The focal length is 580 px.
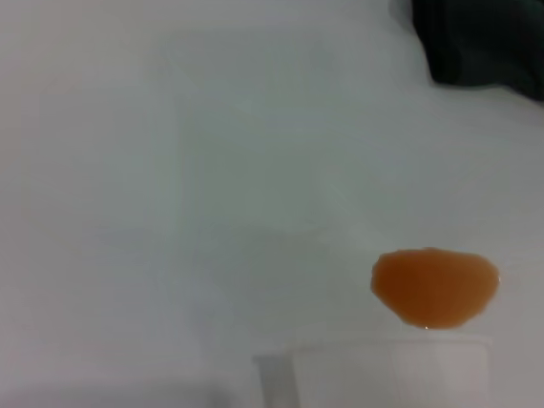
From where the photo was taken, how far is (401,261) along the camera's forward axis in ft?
0.904

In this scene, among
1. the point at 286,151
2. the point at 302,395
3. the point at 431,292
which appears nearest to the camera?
the point at 302,395

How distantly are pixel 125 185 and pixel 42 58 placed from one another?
0.304 feet

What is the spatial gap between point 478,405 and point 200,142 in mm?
177

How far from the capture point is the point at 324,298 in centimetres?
26.5

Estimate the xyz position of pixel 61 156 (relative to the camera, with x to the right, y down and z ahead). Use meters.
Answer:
(-0.104, -0.023, 0.288)

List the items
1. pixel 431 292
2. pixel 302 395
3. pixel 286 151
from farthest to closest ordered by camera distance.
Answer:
pixel 286 151
pixel 431 292
pixel 302 395

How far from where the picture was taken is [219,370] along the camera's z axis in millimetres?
247

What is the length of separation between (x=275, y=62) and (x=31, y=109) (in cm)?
13.2

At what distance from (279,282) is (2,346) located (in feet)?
0.397

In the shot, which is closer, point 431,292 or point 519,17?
point 431,292

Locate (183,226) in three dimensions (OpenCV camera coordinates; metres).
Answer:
(-0.042, 0.011, 0.276)

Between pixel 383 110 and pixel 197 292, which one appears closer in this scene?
pixel 197 292

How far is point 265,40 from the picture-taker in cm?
33.3

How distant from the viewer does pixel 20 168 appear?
283mm

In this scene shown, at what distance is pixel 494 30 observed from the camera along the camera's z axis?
0.318 metres

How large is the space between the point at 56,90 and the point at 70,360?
0.144m

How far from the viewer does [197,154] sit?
0.967 ft

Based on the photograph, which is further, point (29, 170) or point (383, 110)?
point (383, 110)

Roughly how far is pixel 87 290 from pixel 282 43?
6.86 inches

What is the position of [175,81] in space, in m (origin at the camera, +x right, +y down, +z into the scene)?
(-0.053, -0.067, 0.315)

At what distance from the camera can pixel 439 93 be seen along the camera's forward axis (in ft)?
1.065

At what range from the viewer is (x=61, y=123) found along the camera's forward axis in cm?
29.7
